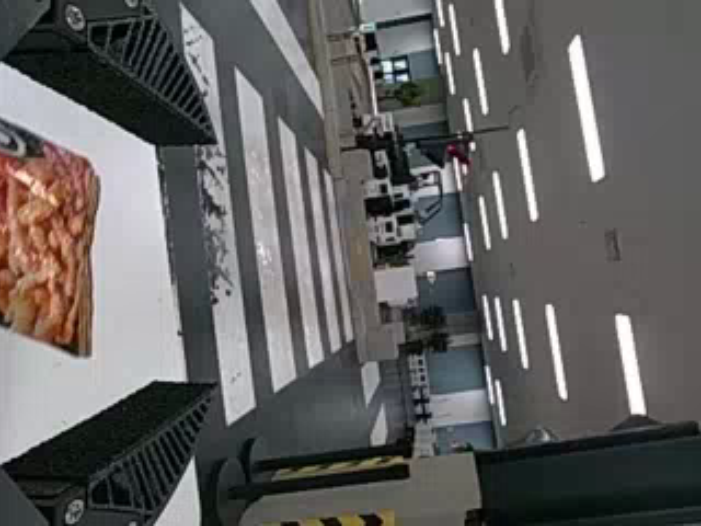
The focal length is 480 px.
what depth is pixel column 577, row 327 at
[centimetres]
around 510.3 centimetres
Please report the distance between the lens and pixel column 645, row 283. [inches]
around 132.9 inches
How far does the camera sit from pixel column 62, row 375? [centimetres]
around 46.0 centimetres
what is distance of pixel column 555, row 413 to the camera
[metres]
around 6.572 metres
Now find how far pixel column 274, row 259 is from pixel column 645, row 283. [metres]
around 2.761 metres
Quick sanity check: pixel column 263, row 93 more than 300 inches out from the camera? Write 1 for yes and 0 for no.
0
